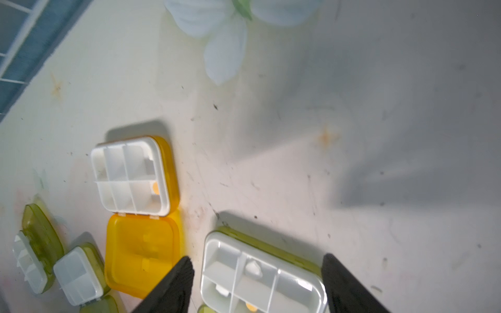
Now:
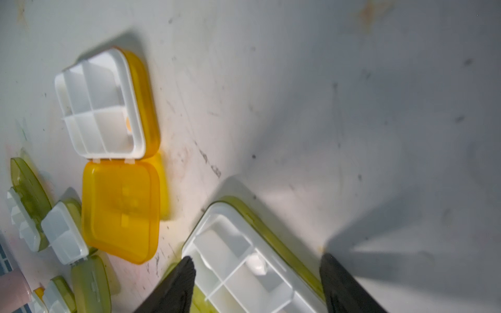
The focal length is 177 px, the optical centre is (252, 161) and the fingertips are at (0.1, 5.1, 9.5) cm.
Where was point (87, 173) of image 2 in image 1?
[111, 223]
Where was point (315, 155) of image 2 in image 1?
[299, 219]
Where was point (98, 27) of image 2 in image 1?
[130, 112]
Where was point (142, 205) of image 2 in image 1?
[161, 250]
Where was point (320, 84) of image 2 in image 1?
[299, 174]
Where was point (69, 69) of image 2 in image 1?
[106, 145]
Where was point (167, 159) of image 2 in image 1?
[184, 214]
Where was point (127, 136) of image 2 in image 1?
[151, 195]
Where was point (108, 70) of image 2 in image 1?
[139, 147]
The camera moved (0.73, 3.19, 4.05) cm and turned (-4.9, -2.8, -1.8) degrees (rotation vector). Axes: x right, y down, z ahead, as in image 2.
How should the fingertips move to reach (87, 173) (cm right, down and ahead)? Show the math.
Match in image 1: (111, 223)
Lens distortion: small
Without the rotation = (111, 223) rotated by (4.9, 2.8, 1.8) degrees = (126, 201)
Shift in x = 126 − 87 = 39 px
Pixels from centre = 126 − 252 = -126 px
Depth = (focal length × move right − pixels from centre × move ahead) ÷ shift = (177 × 0.73 − (-126) × 4.05) ÷ 39 = (129.21 − (-510.3)) ÷ 39 = 639.51 ÷ 39 = 16.4 cm
Right of the camera ≈ -15.4 cm
Down from the camera ≈ 1.0 cm
Offset = (right, down, depth) − fingertips = (-15.4, 1.0, 16.4) − (0.1, 5.1, 9.5) = (-15.5, -4.1, 6.9) cm
Would closing now pinch that exact spot? no
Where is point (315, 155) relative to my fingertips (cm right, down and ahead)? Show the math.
Match in image 1: (299, 219)
Lens distortion: small, but non-square pixels can throw off triangulation
Depth by eye ≈ 8.8 cm
Right of the camera = (x − centre x) × depth ÷ focal length = (315 − 252) × 8.8 ÷ 177 = 3.1 cm
Down from the camera = (y − centre y) × depth ÷ focal length = (155 − 161) × 8.8 ÷ 177 = -0.3 cm
Offset = (right, down, depth) − fingertips = (3.1, -0.3, 8.8) − (0.1, 5.1, 9.5) = (3.0, -5.4, -0.7) cm
Would closing now pinch that exact spot? no
